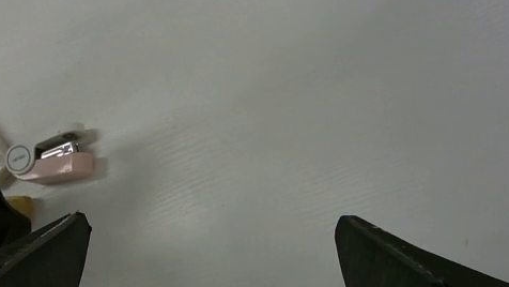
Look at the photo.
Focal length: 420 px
Query: Where does the stapler at x=54, y=160 sit laterally compared with the fingertips? Tell me briefly.
Result: Looks like 12.1 centimeters to the left.
Query: if the hand moves 11 centimeters straight ahead, does it still fall short of the stapler at x=54, y=160
Result: Yes.
